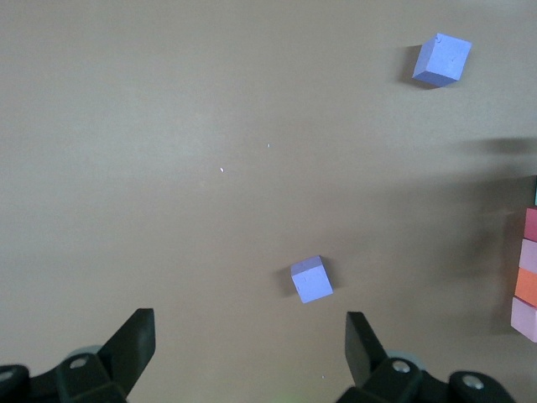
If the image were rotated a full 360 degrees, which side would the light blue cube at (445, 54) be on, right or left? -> right
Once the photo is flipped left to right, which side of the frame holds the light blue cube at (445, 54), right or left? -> left
